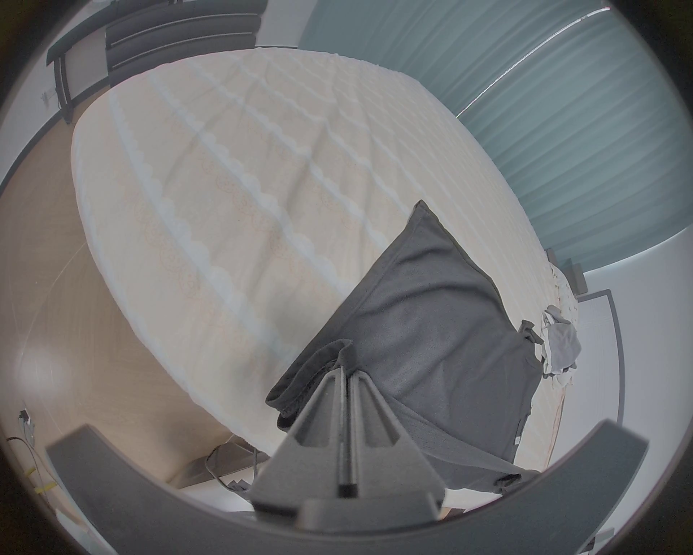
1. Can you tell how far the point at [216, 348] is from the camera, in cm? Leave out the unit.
11.6
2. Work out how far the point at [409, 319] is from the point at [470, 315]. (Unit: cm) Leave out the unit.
12.7
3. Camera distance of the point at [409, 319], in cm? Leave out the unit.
19.0
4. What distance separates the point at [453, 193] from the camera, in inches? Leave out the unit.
13.5
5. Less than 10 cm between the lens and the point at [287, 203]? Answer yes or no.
no
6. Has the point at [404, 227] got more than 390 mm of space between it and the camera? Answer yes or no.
no
